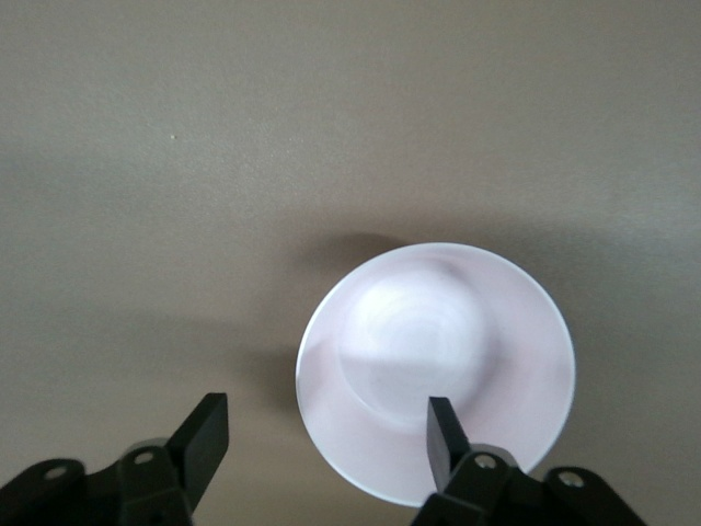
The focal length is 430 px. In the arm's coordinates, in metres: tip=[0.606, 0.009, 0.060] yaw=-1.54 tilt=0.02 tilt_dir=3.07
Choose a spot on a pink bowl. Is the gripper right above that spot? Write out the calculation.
Pink bowl: at (438, 362)
Where the gripper would land: (333, 382)
Gap right in the picture ≈ 0.055 m
Gap up in the picture ≈ 0.003 m
Picture right, in the arm's axes = (cos(yaw), sin(yaw)) = (cos(-1.54), sin(-1.54)) = (0.031, -1.000)
Picture up, in the arm's axes = (-sin(yaw), cos(yaw)) = (1.000, 0.031)
Move = gap right · picture right + gap up · picture up = 0.055 · (0.031, -1.000) + 0.003 · (1.000, 0.031) = (0.005, -0.055) m
Goal = tip + move = (0.606, 0.009) + (0.005, -0.055) = (0.611, -0.046) m
Distance to move = √(0.005² + (-0.055)²) = 0.055 m
Lined up (within 0.02 m)? 0.055 ≥ 0.02, so no
